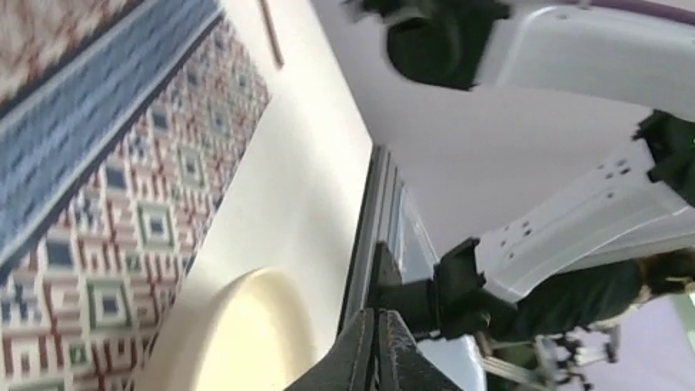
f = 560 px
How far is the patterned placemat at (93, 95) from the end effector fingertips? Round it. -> I'd put it at 23 cm.
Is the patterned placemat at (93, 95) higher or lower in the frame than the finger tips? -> The patterned placemat at (93, 95) is higher in the frame.
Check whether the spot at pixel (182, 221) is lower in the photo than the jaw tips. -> No.
